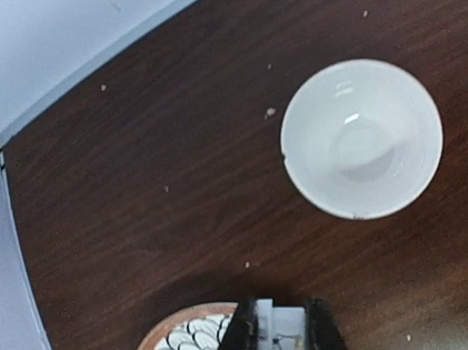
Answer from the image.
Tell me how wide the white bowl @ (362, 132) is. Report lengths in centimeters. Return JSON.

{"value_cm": 11.6}

